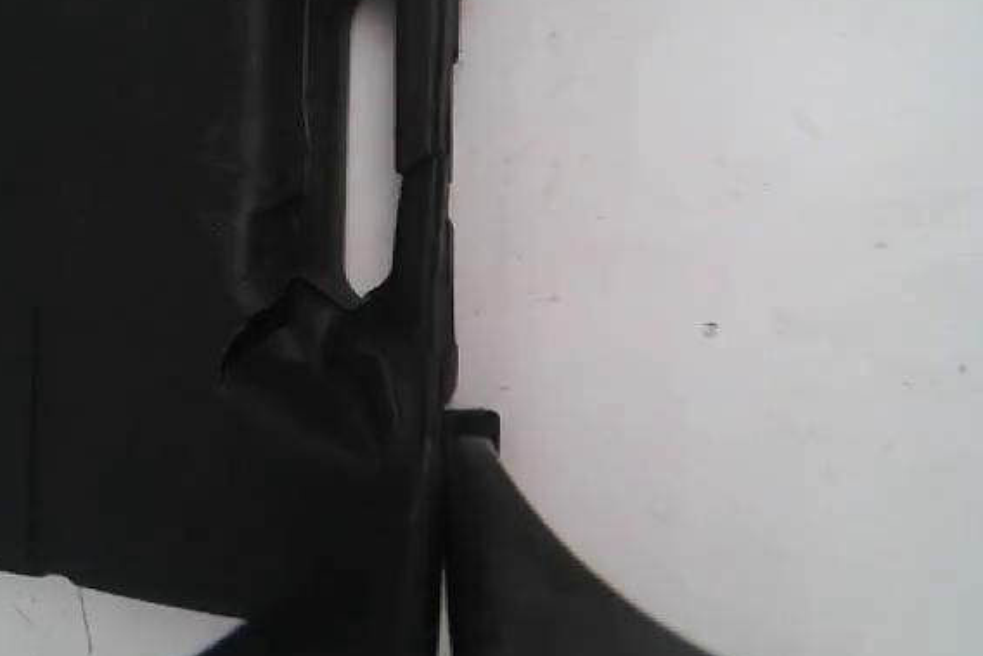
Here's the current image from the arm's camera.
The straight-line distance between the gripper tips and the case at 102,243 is 0.17 m.
